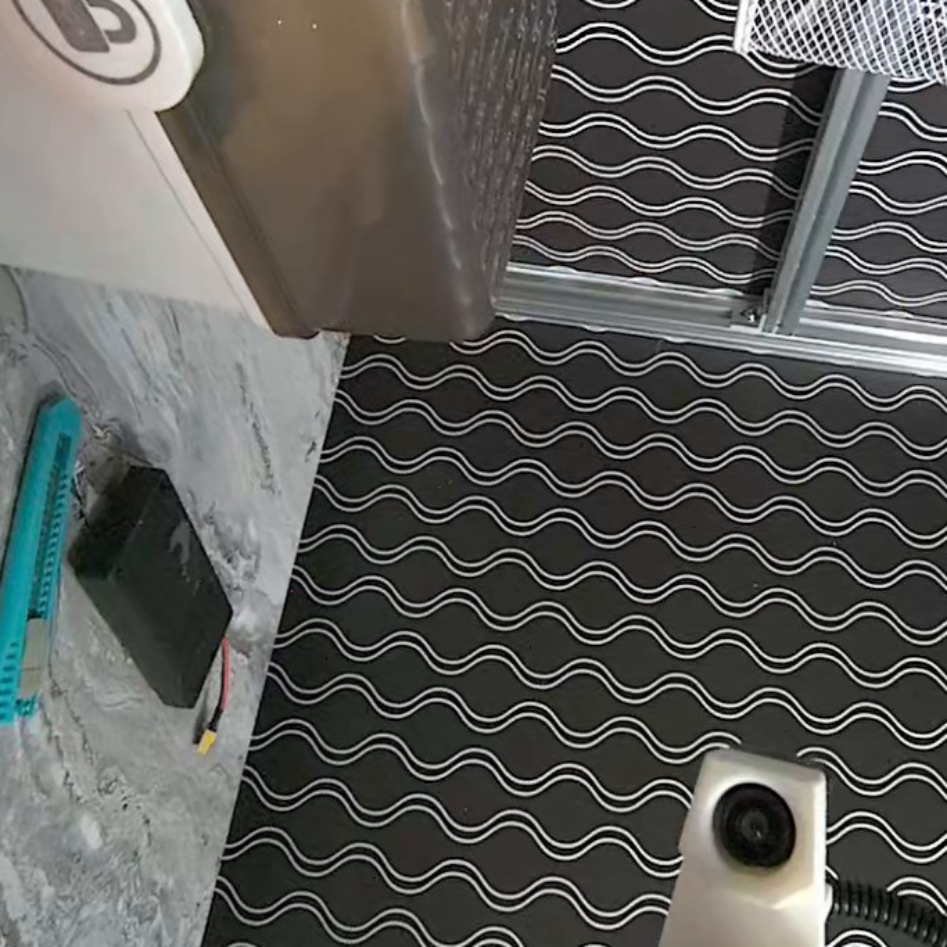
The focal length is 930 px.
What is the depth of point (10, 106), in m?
0.28
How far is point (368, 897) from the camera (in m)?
0.75
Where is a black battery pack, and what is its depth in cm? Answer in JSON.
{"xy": [142, 562], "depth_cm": 49.5}
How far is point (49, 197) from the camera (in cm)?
32.3
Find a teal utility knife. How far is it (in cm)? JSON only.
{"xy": [22, 620], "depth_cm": 42.7}
